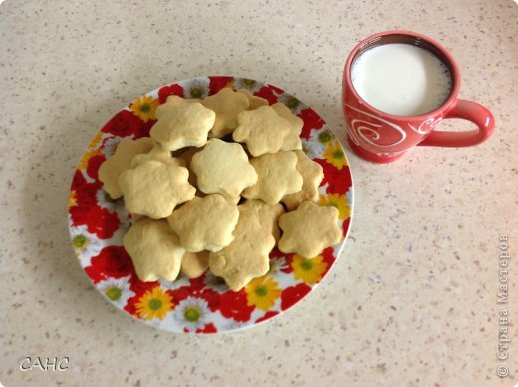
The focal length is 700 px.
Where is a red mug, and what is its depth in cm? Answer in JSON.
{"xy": [407, 130], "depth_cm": 51.6}
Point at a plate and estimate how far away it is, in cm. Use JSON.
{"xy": [205, 289], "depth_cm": 52.0}
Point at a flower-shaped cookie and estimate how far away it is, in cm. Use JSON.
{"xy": [244, 253], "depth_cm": 51.6}
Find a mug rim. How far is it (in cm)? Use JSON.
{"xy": [414, 35], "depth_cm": 53.8}
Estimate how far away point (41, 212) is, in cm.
57.1
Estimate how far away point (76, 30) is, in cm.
66.7
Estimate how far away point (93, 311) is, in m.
0.535
